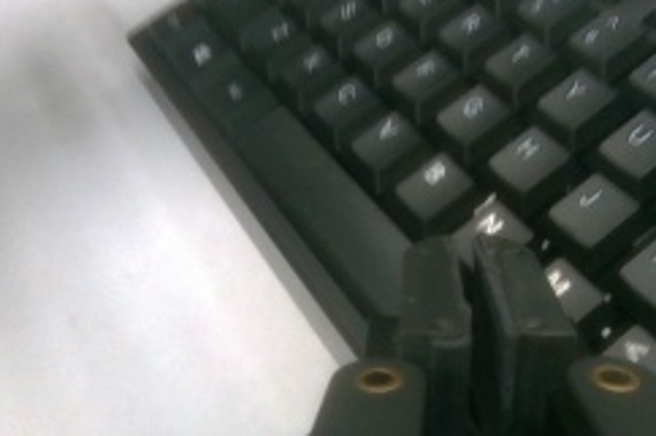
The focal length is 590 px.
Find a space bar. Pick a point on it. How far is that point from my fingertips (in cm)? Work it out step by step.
Where the fingertips would meet: pixel (457, 278), depth ≈ 11.2 cm
Space bar: pixel (351, 234), depth ≈ 13.1 cm
Forward = object depth - fingertip depth = 13.1 - 11.2 = 1.9 cm
Right of the fingertips ≈ -2.2 cm
Down from the fingertips ≈ -0.9 cm
Distance = sqrt(forward^2 + right^2 + down^2) = sqrt(1.9^2 + (-2.2)^2 + (-0.9)^2) = 3.0 cm
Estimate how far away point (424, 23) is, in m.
0.160
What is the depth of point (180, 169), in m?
0.179
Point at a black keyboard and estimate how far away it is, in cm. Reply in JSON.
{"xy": [462, 79], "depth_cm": 14.6}
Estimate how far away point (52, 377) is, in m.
0.149
